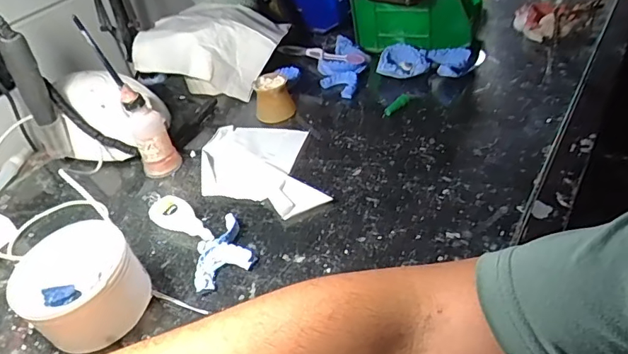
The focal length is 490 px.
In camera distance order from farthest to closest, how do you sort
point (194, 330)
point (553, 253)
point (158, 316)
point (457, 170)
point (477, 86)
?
point (477, 86), point (457, 170), point (158, 316), point (194, 330), point (553, 253)

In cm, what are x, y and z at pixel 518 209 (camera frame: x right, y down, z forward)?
(18.6, 2.9, 44.7)

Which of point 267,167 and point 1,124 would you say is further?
point 1,124

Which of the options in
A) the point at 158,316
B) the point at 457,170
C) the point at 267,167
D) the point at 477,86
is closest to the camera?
the point at 158,316

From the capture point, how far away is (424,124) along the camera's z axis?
565mm

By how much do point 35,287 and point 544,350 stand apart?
390 mm

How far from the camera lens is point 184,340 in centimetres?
31.8

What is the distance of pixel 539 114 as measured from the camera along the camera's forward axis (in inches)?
21.58

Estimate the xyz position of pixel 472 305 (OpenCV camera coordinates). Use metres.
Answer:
(0.089, 0.072, 0.278)

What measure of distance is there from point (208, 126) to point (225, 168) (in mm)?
109

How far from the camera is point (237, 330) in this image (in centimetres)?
31.0

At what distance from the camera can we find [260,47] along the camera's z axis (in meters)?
0.667

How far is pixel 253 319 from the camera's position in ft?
1.026

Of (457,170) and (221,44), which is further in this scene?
(221,44)

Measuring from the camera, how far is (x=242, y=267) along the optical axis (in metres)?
0.443

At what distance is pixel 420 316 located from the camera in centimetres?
29.2

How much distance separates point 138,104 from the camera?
52.8 centimetres

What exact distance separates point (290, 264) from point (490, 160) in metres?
0.232

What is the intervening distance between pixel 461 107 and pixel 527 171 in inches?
5.04

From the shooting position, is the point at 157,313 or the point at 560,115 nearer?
the point at 157,313

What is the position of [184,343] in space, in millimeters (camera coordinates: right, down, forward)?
(-83, 107, 317)

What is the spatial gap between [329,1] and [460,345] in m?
0.592

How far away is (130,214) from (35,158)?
216 millimetres
